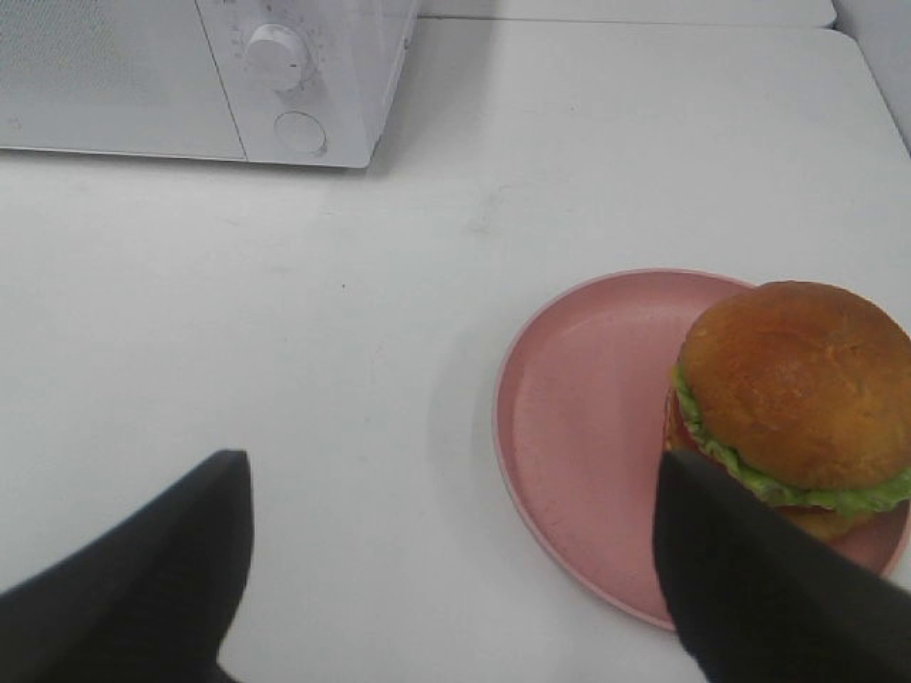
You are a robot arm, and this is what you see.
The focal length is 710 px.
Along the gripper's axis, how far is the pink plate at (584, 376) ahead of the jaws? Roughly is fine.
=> Approximately 10 inches
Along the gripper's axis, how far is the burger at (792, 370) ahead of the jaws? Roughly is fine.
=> Approximately 6 inches
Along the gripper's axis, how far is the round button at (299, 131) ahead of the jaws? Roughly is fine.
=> Approximately 16 inches
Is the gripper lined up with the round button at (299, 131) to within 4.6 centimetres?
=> No
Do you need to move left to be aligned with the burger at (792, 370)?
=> No
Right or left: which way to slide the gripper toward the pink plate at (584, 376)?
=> Right
